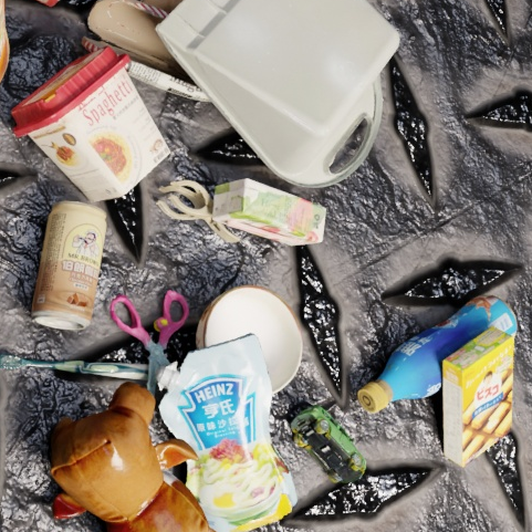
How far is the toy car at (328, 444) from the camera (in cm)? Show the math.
Edges: (298, 412), (359, 478)
Physical size ~ 9.4 cm
Apparent size = sqrt((359 - 298)**2 + (478 - 412)**2) = 90 px
Focal length ~ 1010 px
Distance = focal length * physical size / apparent size = 1010 * 9.4 / 90 = 105.5 cm
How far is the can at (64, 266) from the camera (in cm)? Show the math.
Edges: (81, 201), (57, 329)
Physical size ~ 12.7 cm
Apparent size = sqrt((81 - 57)**2 + (329 - 201)**2) = 130 px
Distance = focal length * physical size / apparent size = 1010 * 12.7 / 130 = 98.7 cm
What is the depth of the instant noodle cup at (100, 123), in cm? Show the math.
Edges: (54, 75), (139, 182)
Physical size ~ 13.7 cm
Apparent size = sqrt((139 - 54)**2 + (182 - 75)**2) = 137 px
Distance = focal length * physical size / apparent size = 1010 * 13.7 / 137 = 101.0 cm
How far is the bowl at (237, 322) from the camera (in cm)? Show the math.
Edges: (205, 308), (300, 366)
Physical size ~ 11.4 cm
Apparent size = sqrt((300 - 205)**2 + (366 - 308)**2) = 111 px
Distance = focal length * physical size / apparent size = 1010 * 11.4 / 111 = 103.7 cm
